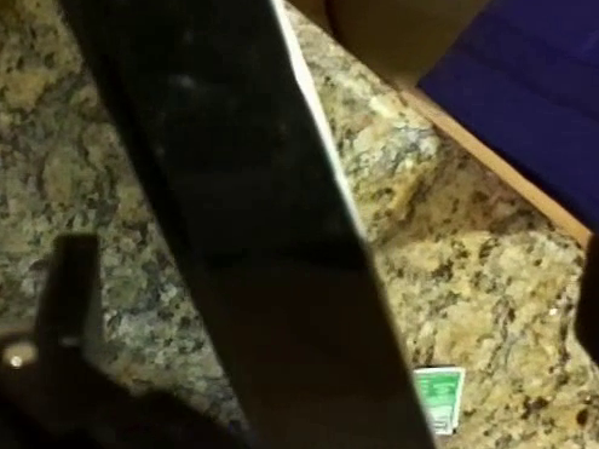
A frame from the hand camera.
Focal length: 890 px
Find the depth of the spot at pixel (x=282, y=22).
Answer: About 0.129 metres
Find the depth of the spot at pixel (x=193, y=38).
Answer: About 0.128 metres
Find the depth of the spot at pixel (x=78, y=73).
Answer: About 0.417 metres
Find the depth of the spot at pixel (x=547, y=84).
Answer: About 0.581 metres
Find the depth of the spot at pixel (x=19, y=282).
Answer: About 0.448 metres
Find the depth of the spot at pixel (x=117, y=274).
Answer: About 0.459 metres
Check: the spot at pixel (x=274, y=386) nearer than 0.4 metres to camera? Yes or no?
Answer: Yes
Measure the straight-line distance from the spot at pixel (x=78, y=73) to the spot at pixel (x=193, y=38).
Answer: About 0.307 metres
